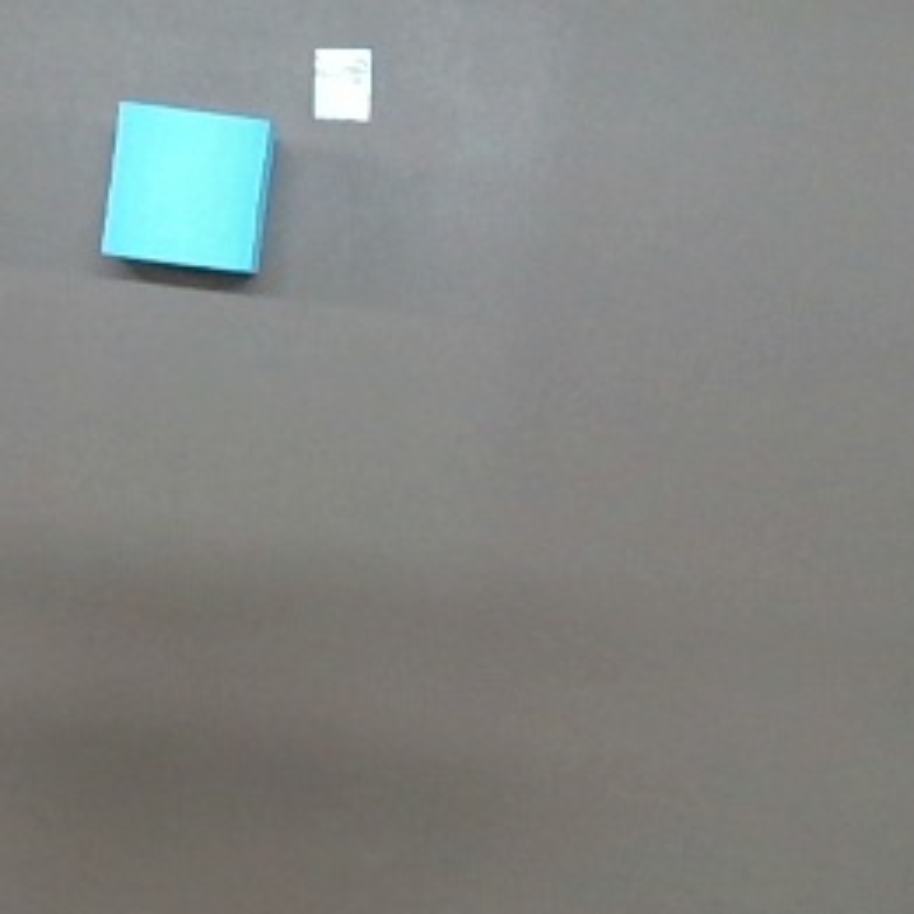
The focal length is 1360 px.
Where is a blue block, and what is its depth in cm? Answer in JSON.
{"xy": [187, 204], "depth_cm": 57.1}
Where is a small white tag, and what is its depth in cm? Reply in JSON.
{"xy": [341, 68], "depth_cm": 58.0}
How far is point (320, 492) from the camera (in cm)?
60.9
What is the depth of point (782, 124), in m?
0.581
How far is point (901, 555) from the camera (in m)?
0.611
